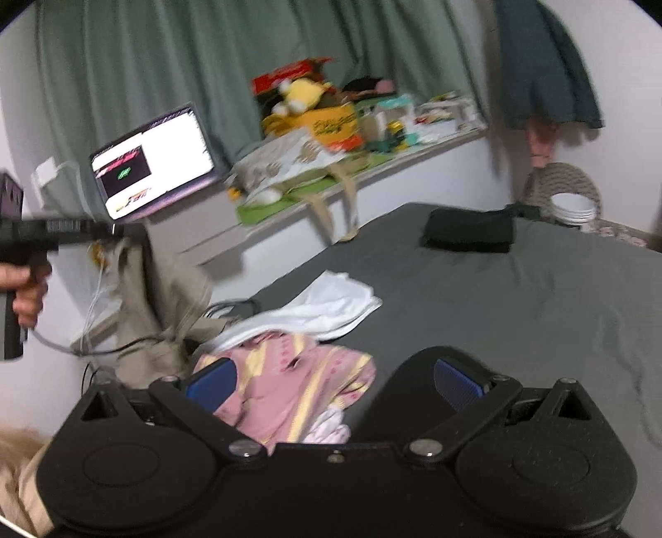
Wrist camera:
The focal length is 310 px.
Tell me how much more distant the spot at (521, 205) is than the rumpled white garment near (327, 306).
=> 73.3 centimetres
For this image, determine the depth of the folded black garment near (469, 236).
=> 62.6 centimetres
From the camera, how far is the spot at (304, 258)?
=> 82.0 centimetres
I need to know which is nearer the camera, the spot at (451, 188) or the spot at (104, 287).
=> the spot at (104, 287)
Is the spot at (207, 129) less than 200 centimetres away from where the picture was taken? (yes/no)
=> yes
